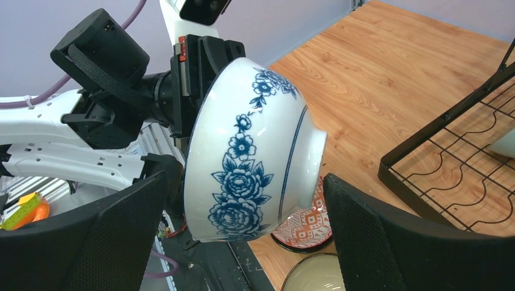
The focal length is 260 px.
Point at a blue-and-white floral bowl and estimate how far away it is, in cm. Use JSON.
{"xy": [258, 140], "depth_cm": 11.9}
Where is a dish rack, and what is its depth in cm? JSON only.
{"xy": [449, 178], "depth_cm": 44.1}
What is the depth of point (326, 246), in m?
0.380
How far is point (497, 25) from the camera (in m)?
0.573
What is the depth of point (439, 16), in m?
0.663
